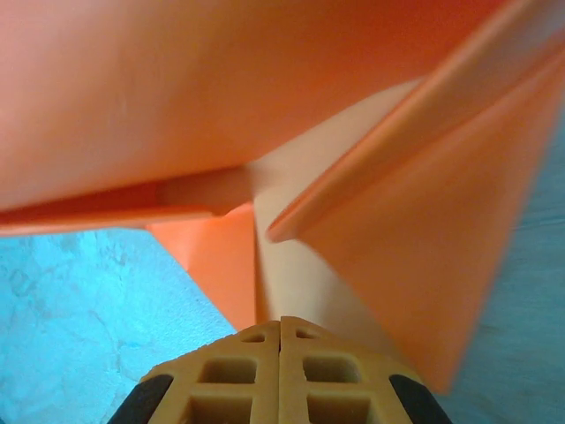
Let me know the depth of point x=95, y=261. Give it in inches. Approximately 7.2 in.
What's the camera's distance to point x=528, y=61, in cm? 7.0 cm from the camera.
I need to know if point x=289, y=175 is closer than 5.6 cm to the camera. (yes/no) no
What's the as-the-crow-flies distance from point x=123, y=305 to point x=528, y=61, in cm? Straight line: 18.0 cm.
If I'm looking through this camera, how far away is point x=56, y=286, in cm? It's roughly 21.7 cm from the lens.
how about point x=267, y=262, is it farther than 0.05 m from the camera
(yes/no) yes
